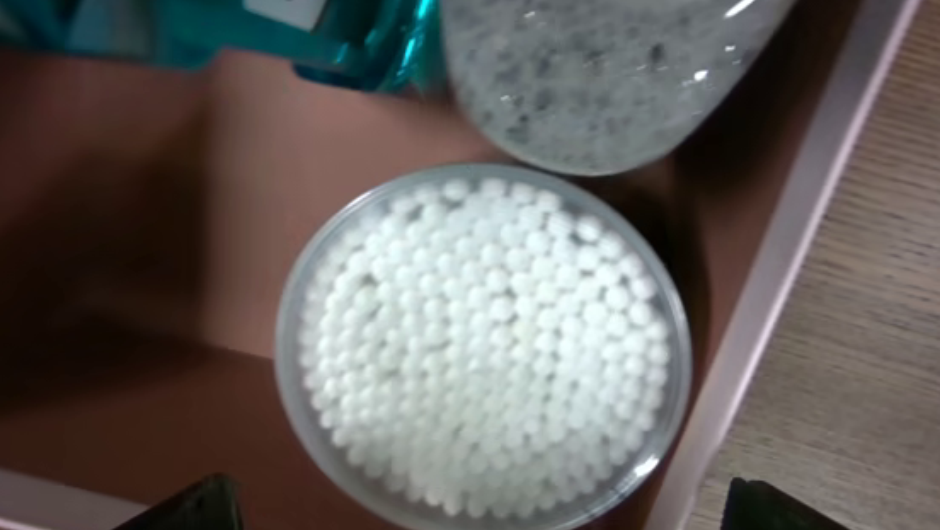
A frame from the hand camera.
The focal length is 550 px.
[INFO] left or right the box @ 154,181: left
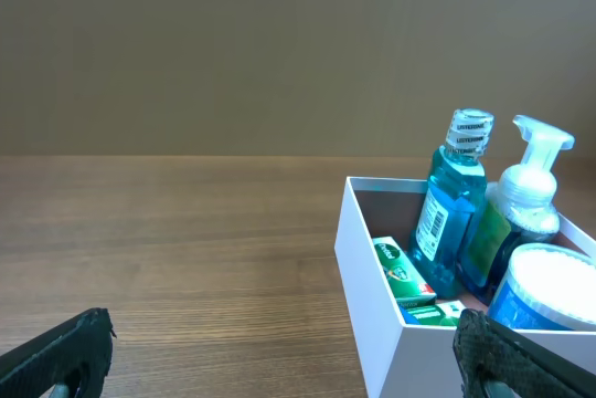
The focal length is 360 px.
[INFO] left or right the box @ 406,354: right
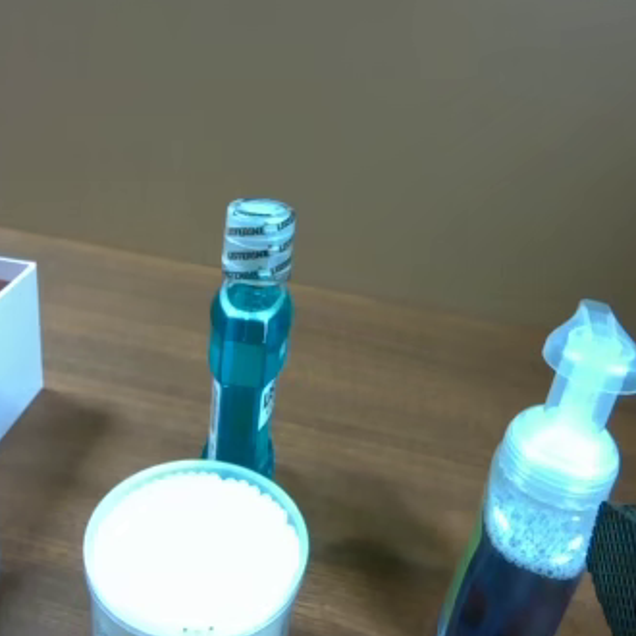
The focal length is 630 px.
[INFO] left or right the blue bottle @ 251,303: left
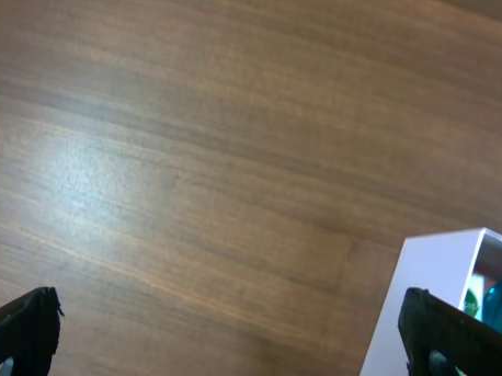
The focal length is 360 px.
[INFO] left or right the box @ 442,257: right
